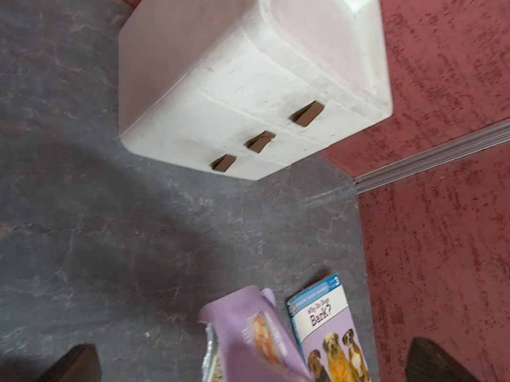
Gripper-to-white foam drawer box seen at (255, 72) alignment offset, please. Move the gripper 0.002 m right and 0.029 m up.
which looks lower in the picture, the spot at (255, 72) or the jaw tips The jaw tips are lower in the picture.
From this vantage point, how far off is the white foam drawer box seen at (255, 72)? It's roughly 0.307 m from the lens.
